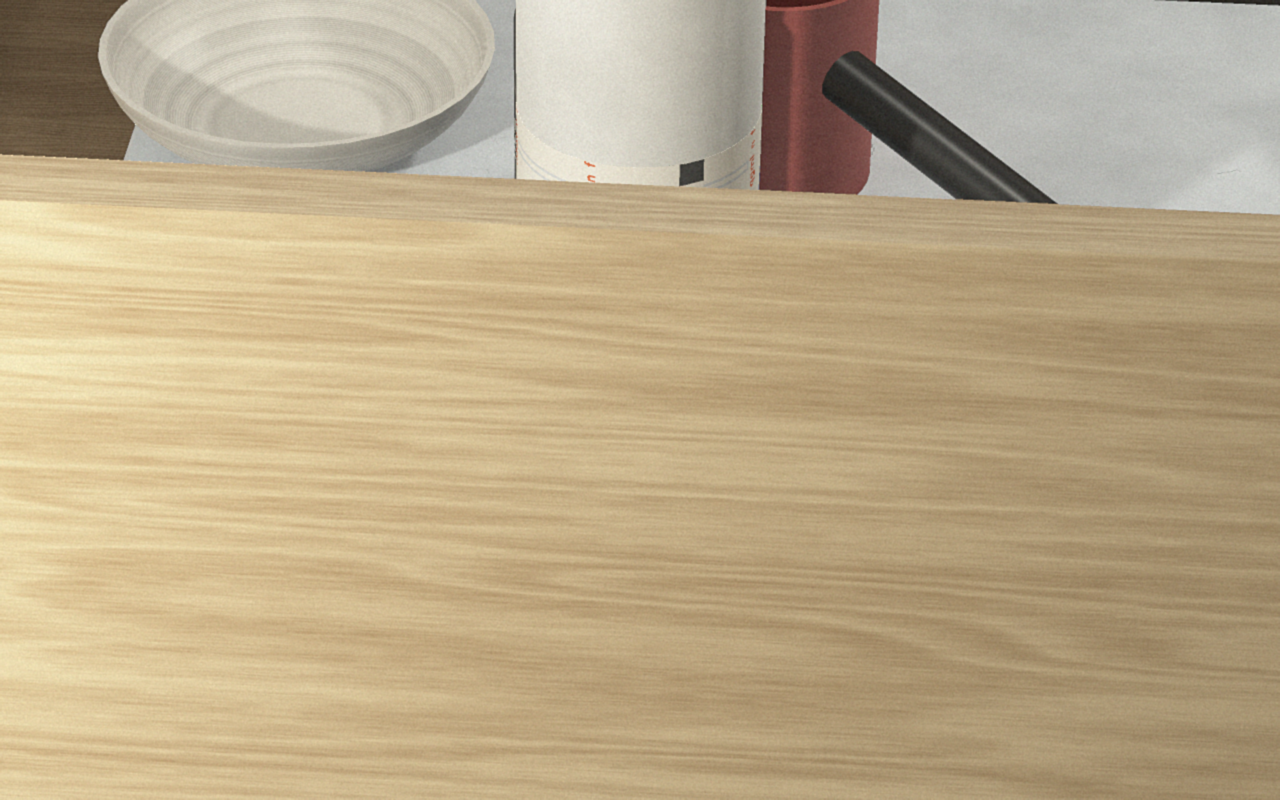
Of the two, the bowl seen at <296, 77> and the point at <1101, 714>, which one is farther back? the bowl seen at <296, 77>
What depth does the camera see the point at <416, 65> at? 167.0 cm
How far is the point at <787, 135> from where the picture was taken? 157.3 cm
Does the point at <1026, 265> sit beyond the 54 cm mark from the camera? yes
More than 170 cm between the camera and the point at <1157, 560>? no
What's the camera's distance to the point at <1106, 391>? 90.2 cm
